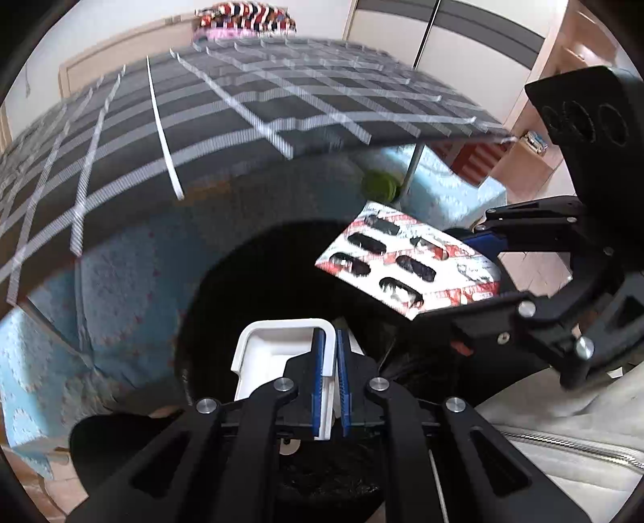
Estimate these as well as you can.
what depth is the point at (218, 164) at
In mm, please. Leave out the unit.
86
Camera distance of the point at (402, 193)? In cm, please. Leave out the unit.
47.3
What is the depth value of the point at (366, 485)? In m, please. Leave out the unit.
0.134
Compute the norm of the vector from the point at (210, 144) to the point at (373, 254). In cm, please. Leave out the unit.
9.7
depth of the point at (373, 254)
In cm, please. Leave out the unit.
12.3
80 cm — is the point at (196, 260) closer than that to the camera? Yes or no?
Yes
